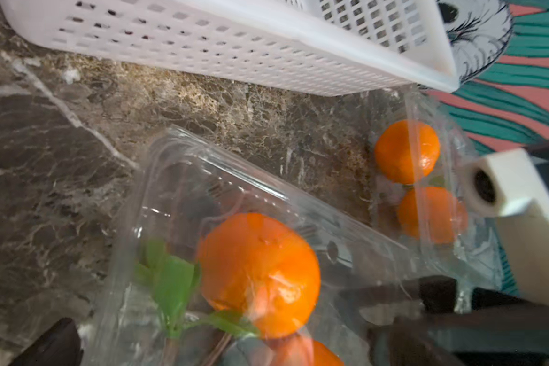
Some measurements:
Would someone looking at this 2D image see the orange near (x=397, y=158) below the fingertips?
No
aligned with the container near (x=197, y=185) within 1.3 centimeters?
No
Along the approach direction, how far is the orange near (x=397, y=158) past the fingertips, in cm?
Roughly 22.2 centimeters
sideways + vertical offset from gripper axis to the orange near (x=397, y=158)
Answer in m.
0.169 meters to the right, then 0.059 meters down
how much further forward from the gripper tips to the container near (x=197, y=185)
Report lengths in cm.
Roughly 10.6 centimeters
